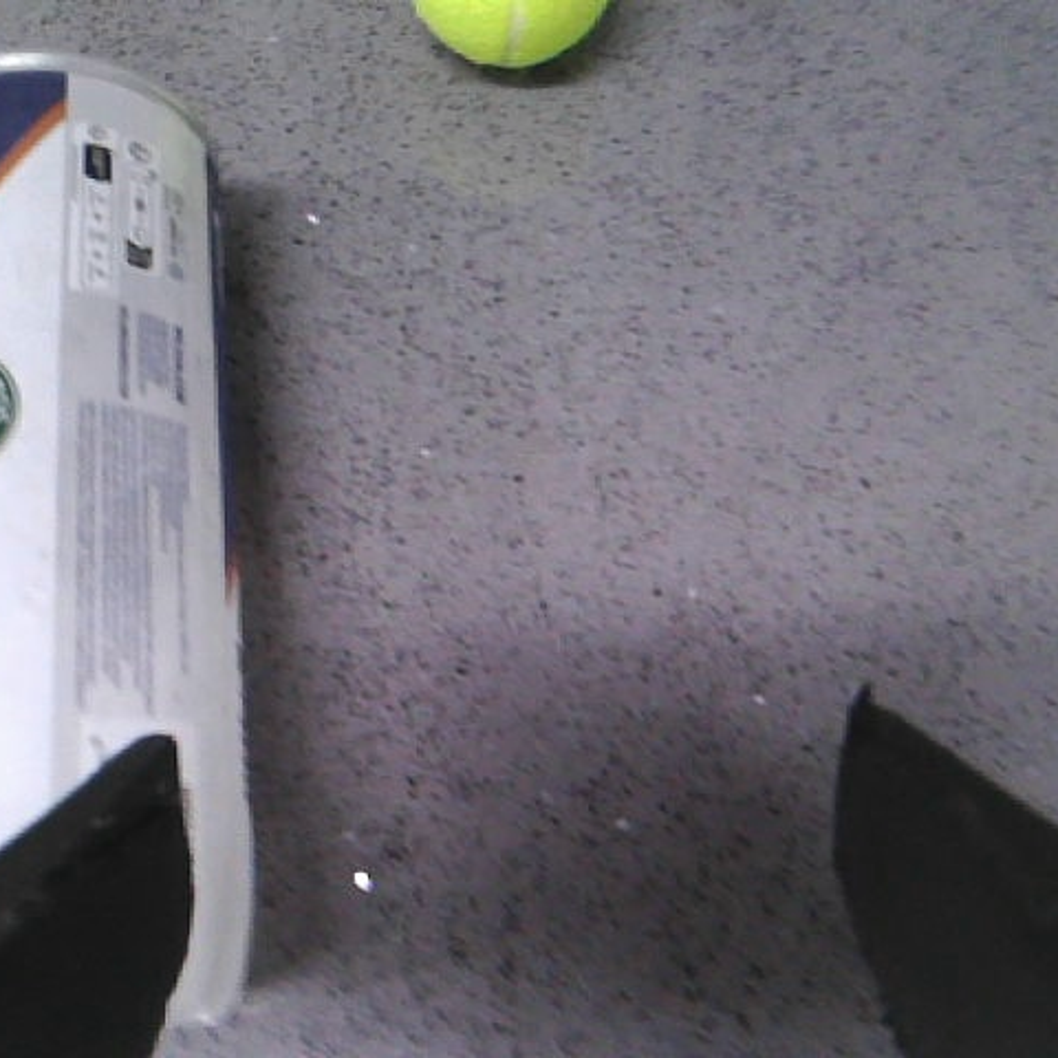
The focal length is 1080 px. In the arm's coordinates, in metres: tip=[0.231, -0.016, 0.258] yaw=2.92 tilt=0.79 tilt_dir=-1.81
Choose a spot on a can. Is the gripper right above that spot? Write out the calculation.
Can: pixel (51, 622)
Going straight down, the gripper lands at: (515, 917)
Error right in the picture ≈ -0.088 m
Error up in the picture ≈ 0.049 m
Picture right, in the arm's axes = (cos(yaw), sin(yaw)) = (cos(2.92), sin(2.92)) = (-0.976, 0.220)
Picture up, in the arm's axes = (-sin(yaw), cos(yaw)) = (-0.220, -0.976)
Move = error right * picture right + error up * picture up = -0.088 * (-0.976, 0.220) + 0.049 * (-0.220, -0.976) = (0.075, -0.067) m
Target = tip + move = (0.231, -0.016) + (0.075, -0.067) = (0.306, -0.083) m
Length of the move = sqrt(0.075^2 + (-0.067)^2) = 0.101 m
Lined up (within 0.02 m)? 0.101 >= 0.02, so no
